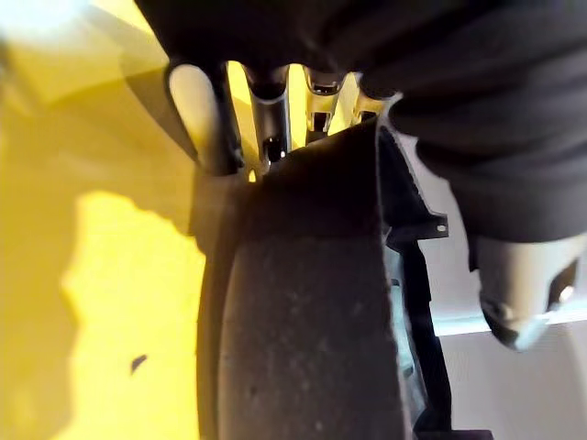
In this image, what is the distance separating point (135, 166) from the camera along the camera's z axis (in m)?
0.085

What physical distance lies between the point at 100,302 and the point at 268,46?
7.1 centimetres

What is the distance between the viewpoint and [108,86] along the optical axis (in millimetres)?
84

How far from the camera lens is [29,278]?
0.059 m

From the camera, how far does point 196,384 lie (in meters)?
0.083

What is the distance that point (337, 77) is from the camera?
0.081 m

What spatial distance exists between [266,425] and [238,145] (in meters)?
0.081

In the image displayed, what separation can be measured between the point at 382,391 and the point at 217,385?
46mm

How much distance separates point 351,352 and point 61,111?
0.326ft

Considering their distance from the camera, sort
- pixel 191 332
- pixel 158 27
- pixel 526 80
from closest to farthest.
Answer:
pixel 526 80 → pixel 158 27 → pixel 191 332

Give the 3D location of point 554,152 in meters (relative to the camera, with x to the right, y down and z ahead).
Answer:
(0.041, -0.014, 0.046)

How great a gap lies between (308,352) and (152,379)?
44 millimetres

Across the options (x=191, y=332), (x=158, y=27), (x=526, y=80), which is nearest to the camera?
(x=526, y=80)

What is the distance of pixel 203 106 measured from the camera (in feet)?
0.249

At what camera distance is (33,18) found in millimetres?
73

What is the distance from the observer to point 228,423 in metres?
0.069

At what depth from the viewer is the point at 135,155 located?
0.282 ft

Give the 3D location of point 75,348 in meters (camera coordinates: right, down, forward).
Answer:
(-0.052, 0.025, 0.066)

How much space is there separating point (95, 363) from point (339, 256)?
64 mm

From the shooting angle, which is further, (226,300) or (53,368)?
(226,300)

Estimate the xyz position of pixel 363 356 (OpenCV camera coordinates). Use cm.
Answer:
(1.7, 3.1, 7.6)

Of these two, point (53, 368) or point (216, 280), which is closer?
point (53, 368)
